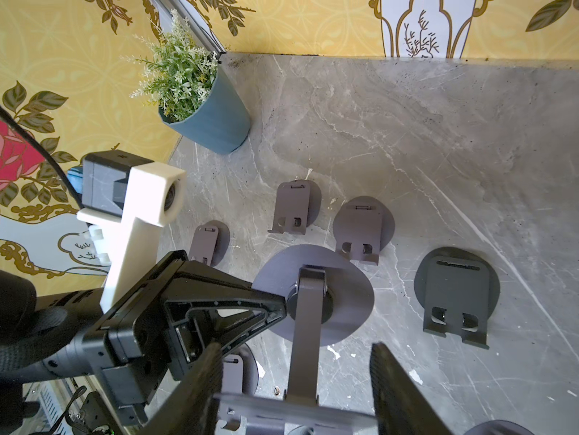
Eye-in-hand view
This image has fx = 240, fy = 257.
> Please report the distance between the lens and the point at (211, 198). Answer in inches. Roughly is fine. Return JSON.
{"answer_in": 20}
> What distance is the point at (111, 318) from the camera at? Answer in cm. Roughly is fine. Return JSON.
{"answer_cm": 14}
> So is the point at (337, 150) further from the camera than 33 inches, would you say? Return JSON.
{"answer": false}
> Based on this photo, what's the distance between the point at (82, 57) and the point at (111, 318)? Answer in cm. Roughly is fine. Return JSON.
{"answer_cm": 58}
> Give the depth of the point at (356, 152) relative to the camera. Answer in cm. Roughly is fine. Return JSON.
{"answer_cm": 39}
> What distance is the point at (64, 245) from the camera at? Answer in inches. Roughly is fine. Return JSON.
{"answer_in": 22}
